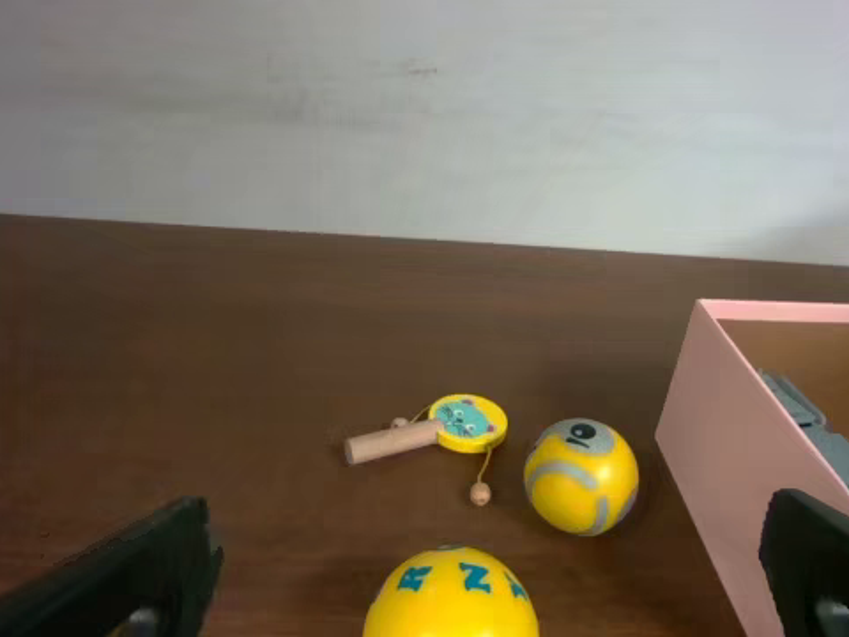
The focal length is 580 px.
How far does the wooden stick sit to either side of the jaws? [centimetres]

left by 6.8 cm

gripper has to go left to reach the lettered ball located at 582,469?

no

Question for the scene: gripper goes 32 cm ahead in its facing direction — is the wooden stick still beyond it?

no

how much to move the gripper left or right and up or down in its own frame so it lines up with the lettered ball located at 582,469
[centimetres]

right by 4.2 cm, then down by 11.2 cm

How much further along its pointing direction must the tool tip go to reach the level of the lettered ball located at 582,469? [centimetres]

14.3 cm

